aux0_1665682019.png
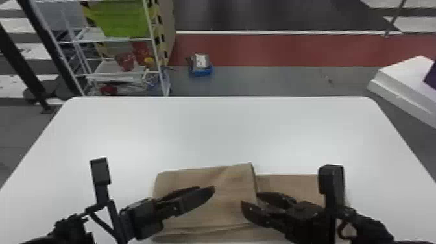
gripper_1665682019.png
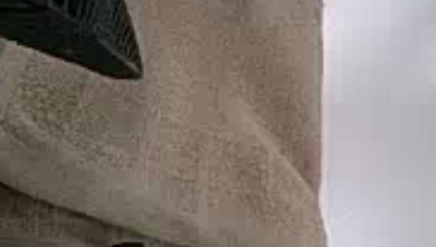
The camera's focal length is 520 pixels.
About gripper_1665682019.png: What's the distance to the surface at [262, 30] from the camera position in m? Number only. 0.322
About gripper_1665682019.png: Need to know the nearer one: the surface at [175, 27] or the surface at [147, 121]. surface at [147, 121]
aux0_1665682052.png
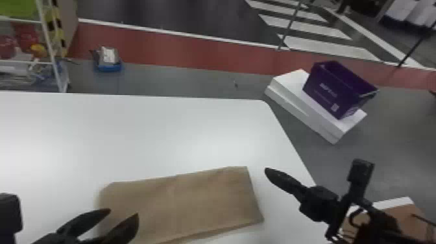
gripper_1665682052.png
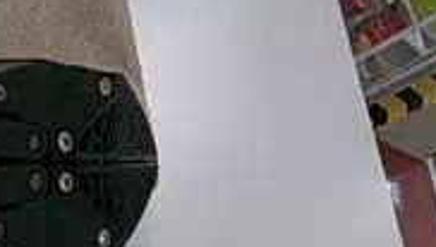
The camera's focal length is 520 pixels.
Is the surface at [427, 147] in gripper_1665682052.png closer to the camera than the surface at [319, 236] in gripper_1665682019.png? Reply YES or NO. NO
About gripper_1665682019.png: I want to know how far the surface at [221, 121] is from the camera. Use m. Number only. 0.264
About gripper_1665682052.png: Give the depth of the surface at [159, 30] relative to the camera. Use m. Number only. 0.408
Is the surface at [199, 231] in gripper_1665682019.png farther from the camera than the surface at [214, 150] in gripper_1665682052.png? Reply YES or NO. NO
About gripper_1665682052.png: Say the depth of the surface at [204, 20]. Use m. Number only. 0.457
